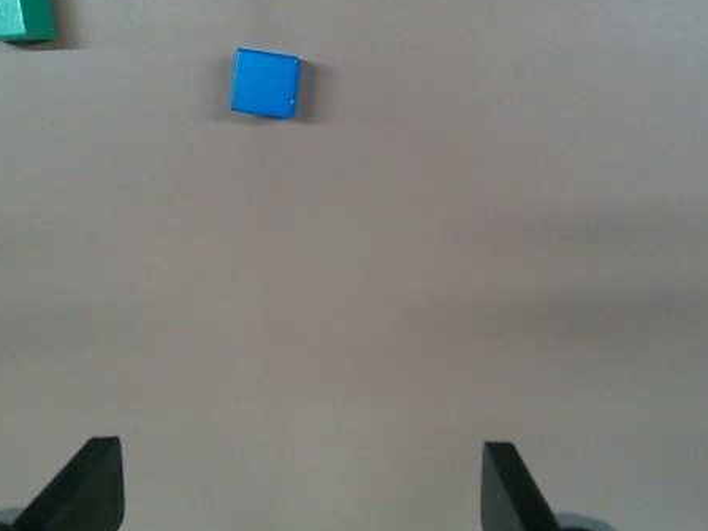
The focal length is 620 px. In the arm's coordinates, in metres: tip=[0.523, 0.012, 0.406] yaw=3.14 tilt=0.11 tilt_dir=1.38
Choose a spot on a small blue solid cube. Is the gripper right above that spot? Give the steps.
Small blue solid cube: at (266, 76)
Going straight down, the gripper lands at: (341, 199)
Gap right in the image ≈ -0.057 m
Gap up in the image ≈ 0.109 m
Image right, in the arm's axes = (cos(yaw), sin(yaw)) = (cos(3.14), sin(3.14)) = (-1.000, 0.002)
Image up, in the arm's axes = (-sin(yaw), cos(yaw)) = (-0.002, -1.000)
Move = gap right * image right + gap up * image up = -0.057 * (-1.000, 0.002) + 0.109 * (-0.002, -1.000) = (0.057, -0.109) m
Goal = tip + move = (0.523, 0.012) + (0.057, -0.109) = (0.580, -0.097) m
Length of the move = sqrt(0.057^2 + (-0.109)^2) = 0.123 m
Lined up (within 0.02 m)? 0.123 >= 0.02, so no
